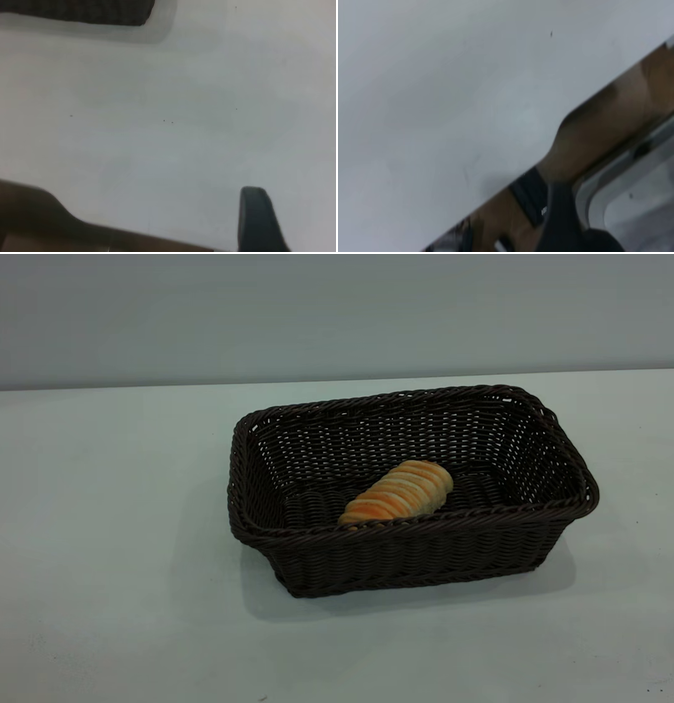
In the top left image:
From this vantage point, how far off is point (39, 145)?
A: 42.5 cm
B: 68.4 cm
A
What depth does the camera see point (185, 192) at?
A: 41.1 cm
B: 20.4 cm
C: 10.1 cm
A
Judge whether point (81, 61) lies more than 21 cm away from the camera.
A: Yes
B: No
A
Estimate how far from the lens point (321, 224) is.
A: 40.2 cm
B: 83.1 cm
A
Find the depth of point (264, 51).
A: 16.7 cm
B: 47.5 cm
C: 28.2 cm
B
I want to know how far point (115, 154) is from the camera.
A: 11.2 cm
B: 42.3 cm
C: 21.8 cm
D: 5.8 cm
B
